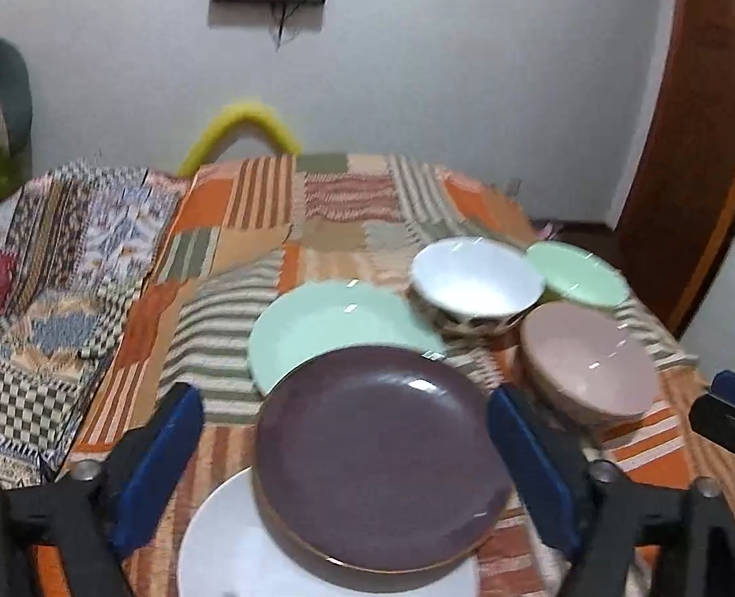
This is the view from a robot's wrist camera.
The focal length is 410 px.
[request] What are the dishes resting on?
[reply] A patterned patchwork cloth
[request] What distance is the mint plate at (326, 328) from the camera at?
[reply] 16.3 inches
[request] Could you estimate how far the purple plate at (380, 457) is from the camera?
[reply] 11.0 inches
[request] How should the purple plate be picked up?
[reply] Grip it gently by the rim and keep it level while lifting, so it doesn't slip or knock the other dishes.
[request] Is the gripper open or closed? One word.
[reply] Open
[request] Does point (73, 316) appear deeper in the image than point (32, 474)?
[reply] yes
